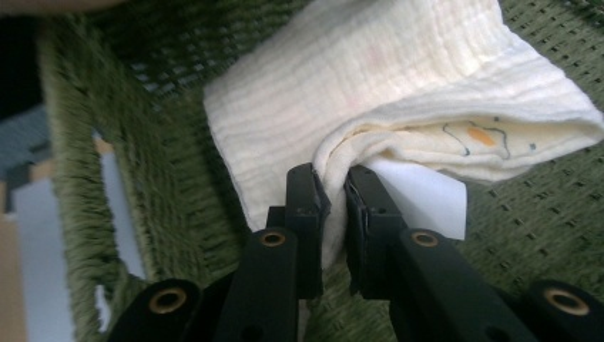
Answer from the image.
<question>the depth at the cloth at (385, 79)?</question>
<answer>5.9 inches</answer>
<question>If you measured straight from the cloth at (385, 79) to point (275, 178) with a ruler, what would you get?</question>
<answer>2.8 inches</answer>
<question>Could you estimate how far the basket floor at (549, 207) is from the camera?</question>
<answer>7.6 inches</answer>
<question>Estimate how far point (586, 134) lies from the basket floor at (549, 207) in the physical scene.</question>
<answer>4.2 inches</answer>
